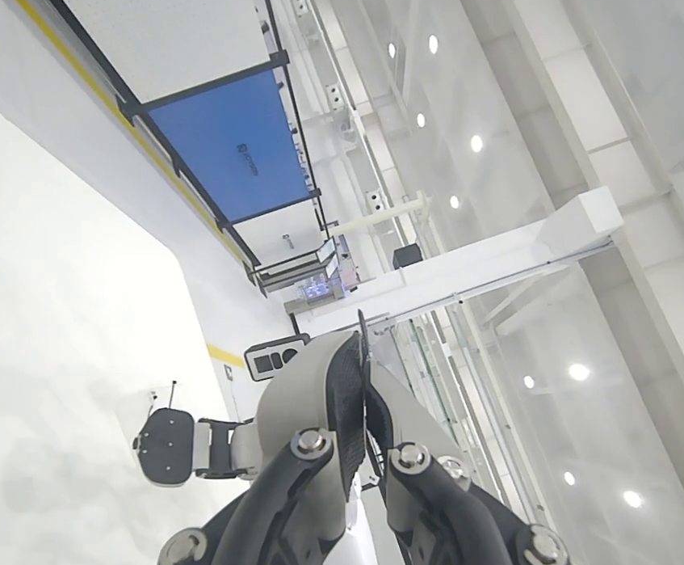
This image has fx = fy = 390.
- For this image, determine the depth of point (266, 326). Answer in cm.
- 348.5 cm
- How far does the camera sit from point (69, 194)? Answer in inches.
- 20.4 in
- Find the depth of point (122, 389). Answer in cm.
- 44.5 cm
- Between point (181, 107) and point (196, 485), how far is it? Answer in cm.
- 233.7 cm
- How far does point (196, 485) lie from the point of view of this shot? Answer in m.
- 0.492 m
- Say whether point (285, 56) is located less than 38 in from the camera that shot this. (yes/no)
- no
